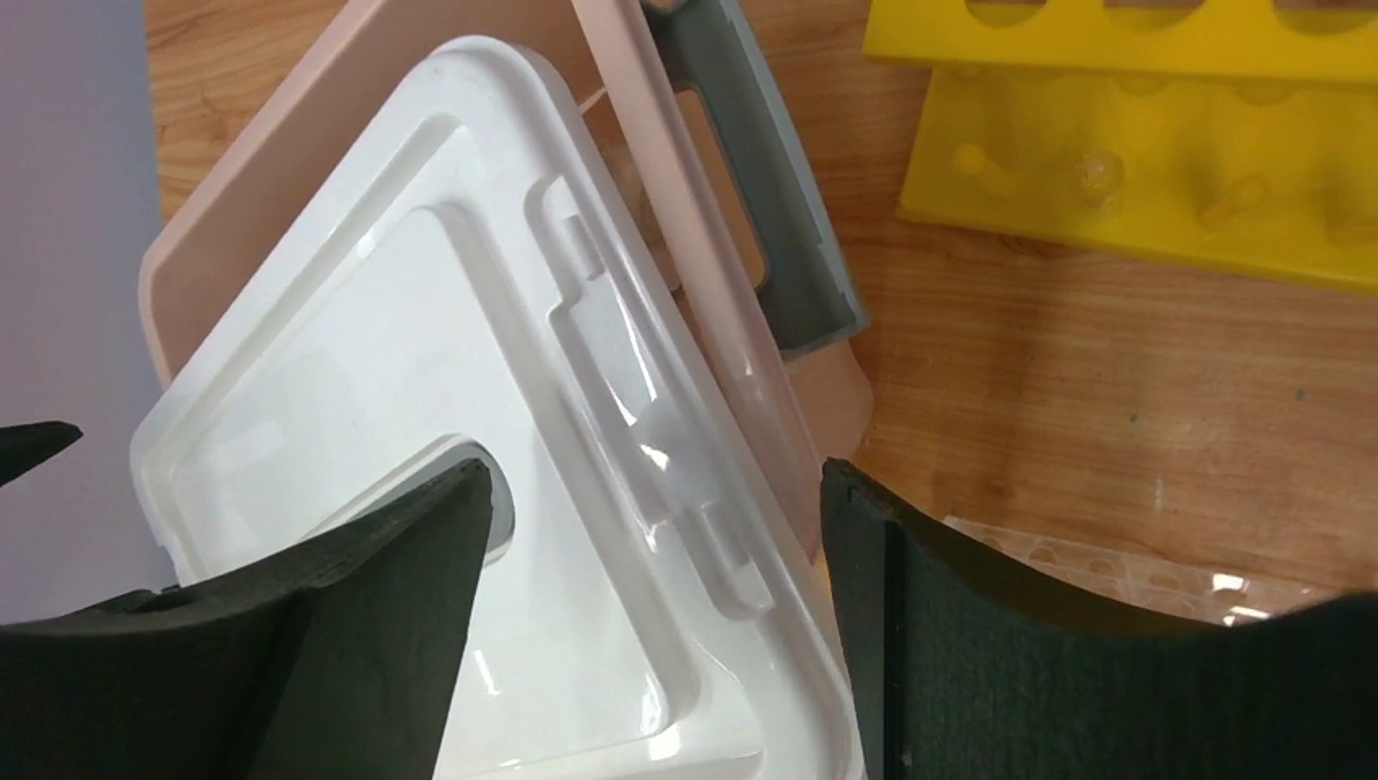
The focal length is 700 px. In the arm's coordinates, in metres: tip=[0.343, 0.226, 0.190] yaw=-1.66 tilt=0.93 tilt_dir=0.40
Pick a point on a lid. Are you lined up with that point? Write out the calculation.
Lid: at (452, 325)
Going straight down, the gripper lands at: (670, 472)
Error right in the picture ≈ -0.064 m
Error up in the picture ≈ 0.032 m
Picture right, in the arm's axes = (cos(yaw), sin(yaw)) = (cos(-1.66), sin(-1.66)) = (-0.089, -0.996)
Picture up, in the arm's axes = (-sin(yaw), cos(yaw)) = (0.996, -0.089)
Move = error right × picture right + error up × picture up = -0.064 × (-0.089, -0.996) + 0.032 × (0.996, -0.089) = (0.038, 0.061) m
New position = tip + move = (0.343, 0.226) + (0.038, 0.061) = (0.381, 0.287) m
Distance to move = √(0.038² + 0.061²) = 0.072 m
Lined up (within 0.02 m)? 0.072 ≥ 0.02, so no
